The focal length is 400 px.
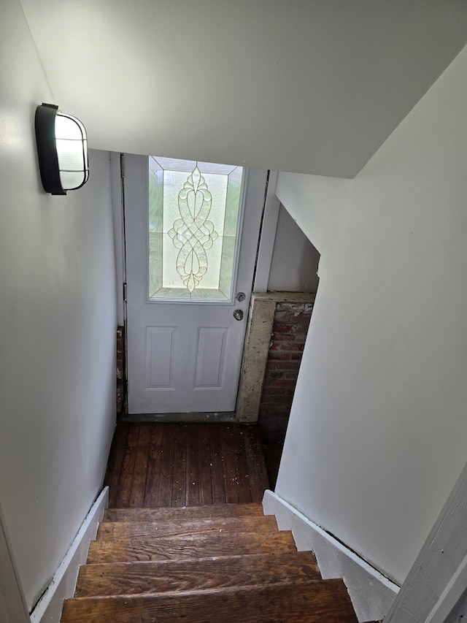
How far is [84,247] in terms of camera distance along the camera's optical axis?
156 cm

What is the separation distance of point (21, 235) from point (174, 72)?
533 mm

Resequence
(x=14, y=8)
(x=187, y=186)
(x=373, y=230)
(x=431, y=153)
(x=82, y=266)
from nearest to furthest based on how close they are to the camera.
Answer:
(x=14, y=8) < (x=431, y=153) < (x=373, y=230) < (x=82, y=266) < (x=187, y=186)

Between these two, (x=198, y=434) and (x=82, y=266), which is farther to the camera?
(x=198, y=434)

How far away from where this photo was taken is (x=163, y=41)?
90cm

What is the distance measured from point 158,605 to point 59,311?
948 millimetres

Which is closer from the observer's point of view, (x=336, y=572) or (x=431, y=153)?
(x=431, y=153)

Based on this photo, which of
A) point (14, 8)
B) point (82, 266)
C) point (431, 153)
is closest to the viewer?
point (14, 8)

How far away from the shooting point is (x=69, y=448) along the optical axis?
4.76ft

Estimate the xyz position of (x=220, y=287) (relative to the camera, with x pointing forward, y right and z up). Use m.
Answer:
(2.58, -0.09, 0.16)

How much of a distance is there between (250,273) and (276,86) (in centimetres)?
157

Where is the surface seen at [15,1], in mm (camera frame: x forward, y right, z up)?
(770, -420, 597)

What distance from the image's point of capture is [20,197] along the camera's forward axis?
0.84 metres

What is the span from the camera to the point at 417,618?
842 mm

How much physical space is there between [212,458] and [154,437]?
1.45 feet

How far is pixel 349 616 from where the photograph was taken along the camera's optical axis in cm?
123

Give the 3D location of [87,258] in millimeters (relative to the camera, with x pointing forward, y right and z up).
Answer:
(1616, -592, 213)

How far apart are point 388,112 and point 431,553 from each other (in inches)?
40.3

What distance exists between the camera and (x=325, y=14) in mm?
831

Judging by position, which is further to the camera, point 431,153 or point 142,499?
point 142,499

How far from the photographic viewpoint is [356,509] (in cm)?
123

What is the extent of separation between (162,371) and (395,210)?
2094mm

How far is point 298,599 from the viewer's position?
128 centimetres
